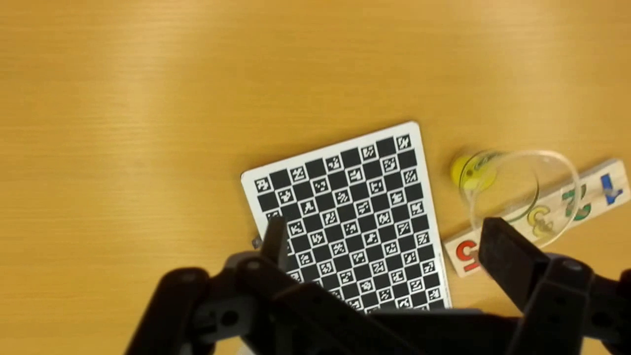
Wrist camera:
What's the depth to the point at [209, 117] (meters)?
0.388
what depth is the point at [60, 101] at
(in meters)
0.380
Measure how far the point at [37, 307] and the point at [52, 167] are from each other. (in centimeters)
18.9
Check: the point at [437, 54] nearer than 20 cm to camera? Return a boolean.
False
